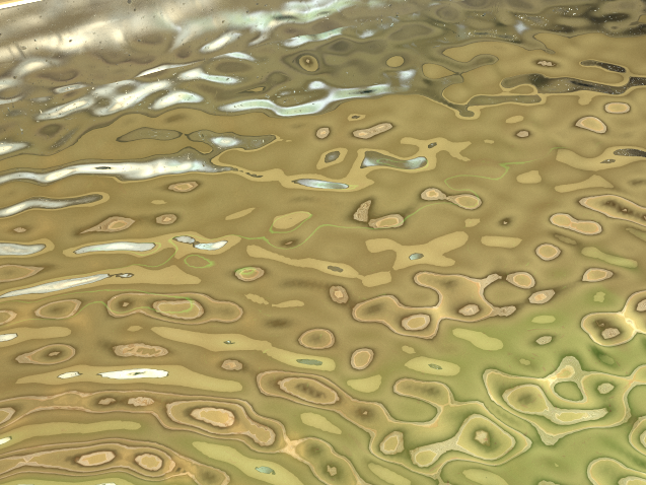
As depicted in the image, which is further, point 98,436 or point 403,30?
point 403,30

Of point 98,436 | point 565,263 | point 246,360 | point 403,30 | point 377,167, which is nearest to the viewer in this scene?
point 98,436

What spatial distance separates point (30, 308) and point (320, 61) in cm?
42

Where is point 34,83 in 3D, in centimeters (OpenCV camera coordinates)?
(-30, -17, 96)

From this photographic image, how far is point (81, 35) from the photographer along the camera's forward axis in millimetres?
942

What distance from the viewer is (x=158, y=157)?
2.97 ft

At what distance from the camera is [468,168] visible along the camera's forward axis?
88 centimetres

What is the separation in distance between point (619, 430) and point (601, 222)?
0.22m

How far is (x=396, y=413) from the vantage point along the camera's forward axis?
0.69m

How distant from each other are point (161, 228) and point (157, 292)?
0.28 feet

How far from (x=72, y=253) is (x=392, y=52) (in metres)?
0.42

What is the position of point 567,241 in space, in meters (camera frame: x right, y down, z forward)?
(0.22, 0.00, 0.81)

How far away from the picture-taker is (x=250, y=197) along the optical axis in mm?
861

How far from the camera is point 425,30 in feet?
3.40

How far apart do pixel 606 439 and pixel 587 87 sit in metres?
0.43

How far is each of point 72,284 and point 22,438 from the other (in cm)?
15

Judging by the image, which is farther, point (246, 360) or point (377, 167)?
point (377, 167)

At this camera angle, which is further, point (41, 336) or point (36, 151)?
point (36, 151)

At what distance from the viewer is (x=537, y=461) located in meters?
0.66

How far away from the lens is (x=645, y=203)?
0.84 m

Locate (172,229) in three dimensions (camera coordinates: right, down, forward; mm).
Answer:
(-140, -12, 841)

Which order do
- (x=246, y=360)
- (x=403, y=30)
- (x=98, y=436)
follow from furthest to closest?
(x=403, y=30) → (x=246, y=360) → (x=98, y=436)

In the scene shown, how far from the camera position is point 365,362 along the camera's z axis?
0.73 m
